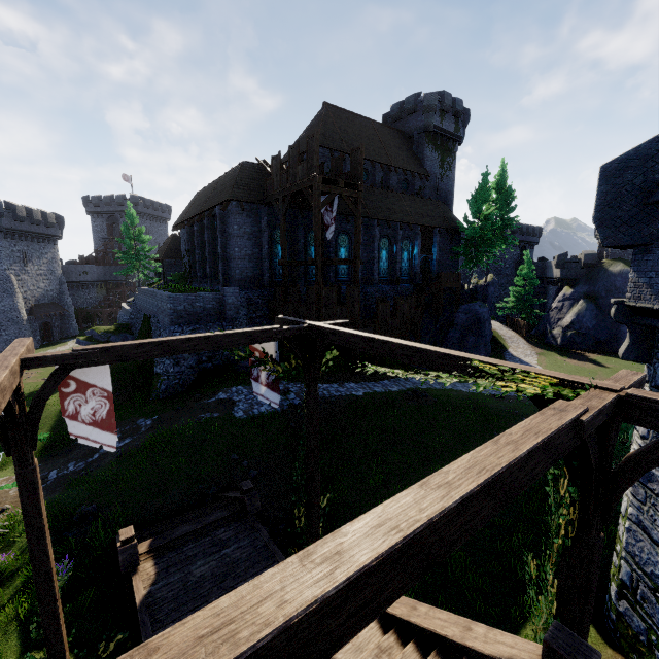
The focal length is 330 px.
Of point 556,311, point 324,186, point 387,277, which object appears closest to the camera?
point 324,186

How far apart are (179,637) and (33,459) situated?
20.6 ft

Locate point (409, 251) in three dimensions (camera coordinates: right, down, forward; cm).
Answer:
(804, -783, 3319)

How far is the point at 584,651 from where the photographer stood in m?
2.96

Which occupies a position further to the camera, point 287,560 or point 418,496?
point 418,496

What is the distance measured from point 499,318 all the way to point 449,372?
6154 centimetres

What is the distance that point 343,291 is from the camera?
2794cm

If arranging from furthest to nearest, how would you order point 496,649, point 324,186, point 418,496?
point 324,186
point 496,649
point 418,496

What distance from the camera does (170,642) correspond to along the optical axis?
116 centimetres

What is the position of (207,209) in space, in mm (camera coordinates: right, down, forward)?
(-9154, -8999, 24719)

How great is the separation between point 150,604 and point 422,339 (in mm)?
30377

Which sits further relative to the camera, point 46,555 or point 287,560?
point 46,555

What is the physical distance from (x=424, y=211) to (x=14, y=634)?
37.2m

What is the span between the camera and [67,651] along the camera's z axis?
20.6 ft

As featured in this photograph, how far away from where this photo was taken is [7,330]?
125ft

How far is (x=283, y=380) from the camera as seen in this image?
59.6 feet

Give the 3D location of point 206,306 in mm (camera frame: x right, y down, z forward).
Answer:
(-7866, -1481, 21062)

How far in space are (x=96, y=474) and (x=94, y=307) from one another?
51.7 metres

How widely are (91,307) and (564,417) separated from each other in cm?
6743

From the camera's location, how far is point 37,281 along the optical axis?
140ft

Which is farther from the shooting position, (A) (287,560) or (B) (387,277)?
(B) (387,277)

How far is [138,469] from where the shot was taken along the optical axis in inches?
482

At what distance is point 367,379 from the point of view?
20.3 m
